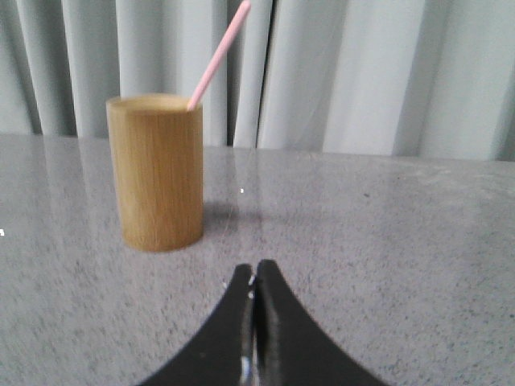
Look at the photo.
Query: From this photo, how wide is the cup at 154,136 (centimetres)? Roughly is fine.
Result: 8cm
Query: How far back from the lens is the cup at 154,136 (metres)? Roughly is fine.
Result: 0.33m
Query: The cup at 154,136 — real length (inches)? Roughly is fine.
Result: 6in
